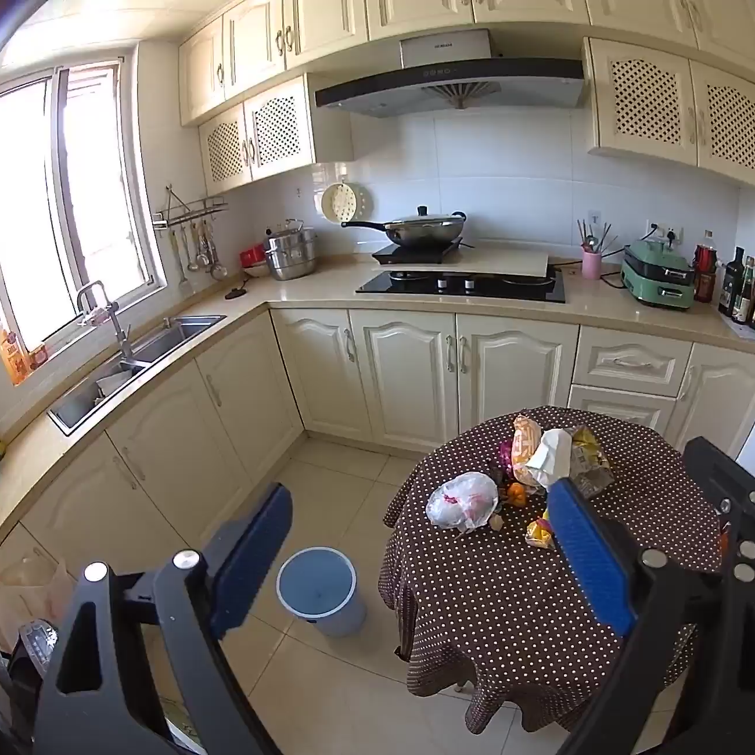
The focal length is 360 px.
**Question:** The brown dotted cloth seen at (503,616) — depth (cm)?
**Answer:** 40.0 cm

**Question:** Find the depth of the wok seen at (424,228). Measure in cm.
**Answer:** 125.4 cm

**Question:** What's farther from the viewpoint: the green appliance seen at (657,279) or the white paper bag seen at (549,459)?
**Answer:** the green appliance

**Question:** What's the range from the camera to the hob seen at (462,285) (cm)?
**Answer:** 121.9 cm

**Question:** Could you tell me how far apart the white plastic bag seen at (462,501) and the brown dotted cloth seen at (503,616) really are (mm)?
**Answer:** 191 mm

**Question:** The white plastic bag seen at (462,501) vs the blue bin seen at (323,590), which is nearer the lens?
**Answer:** the white plastic bag

